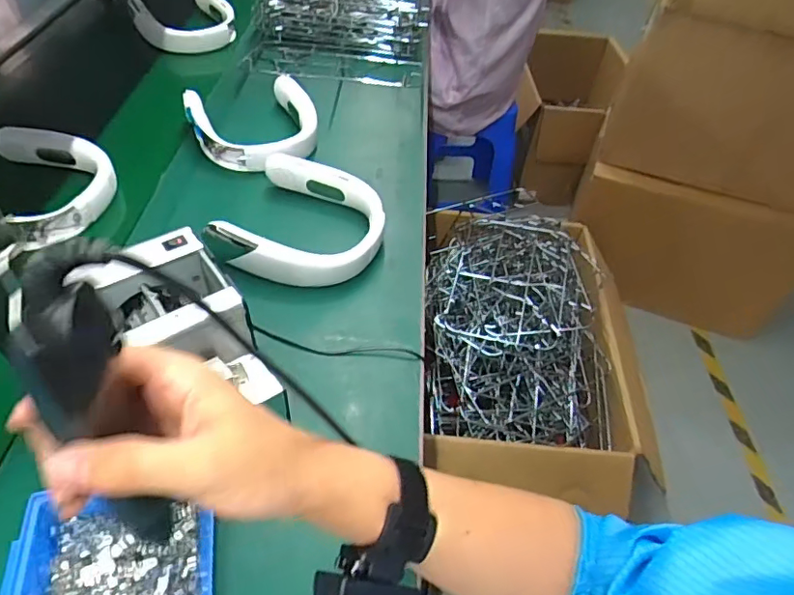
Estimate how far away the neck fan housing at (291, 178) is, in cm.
70.6
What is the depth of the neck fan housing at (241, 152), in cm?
85.7
